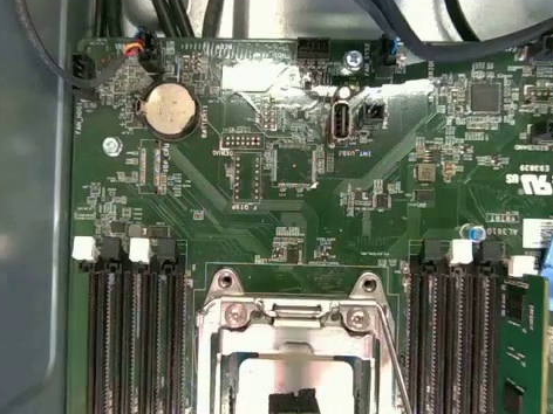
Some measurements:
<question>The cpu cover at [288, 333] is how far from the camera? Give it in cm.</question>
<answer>17.3 cm</answer>
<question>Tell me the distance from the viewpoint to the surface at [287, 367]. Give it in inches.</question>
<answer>6.7 in</answer>
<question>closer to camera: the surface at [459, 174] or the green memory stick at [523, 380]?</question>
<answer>the green memory stick at [523, 380]</answer>
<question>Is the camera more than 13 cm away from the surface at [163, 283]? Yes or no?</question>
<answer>yes</answer>
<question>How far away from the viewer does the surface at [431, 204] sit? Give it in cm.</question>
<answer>18.2 cm</answer>
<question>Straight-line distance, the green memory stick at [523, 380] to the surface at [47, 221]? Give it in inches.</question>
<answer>7.0 in</answer>
